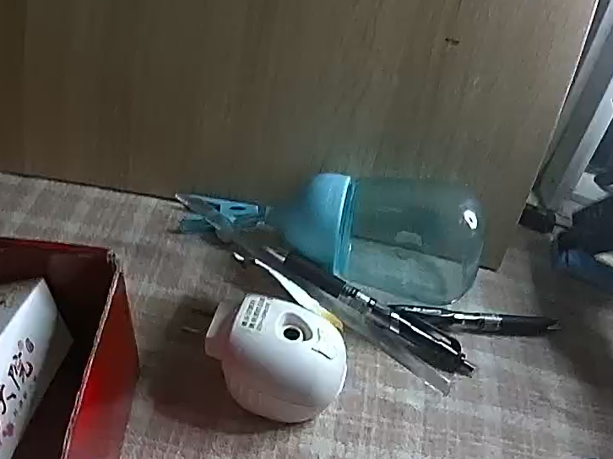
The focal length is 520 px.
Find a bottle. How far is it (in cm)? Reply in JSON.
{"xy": [407, 240], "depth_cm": 33.1}
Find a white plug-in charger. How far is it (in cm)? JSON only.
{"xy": [280, 354], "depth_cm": 24.0}
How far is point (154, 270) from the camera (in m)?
0.322
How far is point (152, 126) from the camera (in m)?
0.318
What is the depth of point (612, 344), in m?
0.366
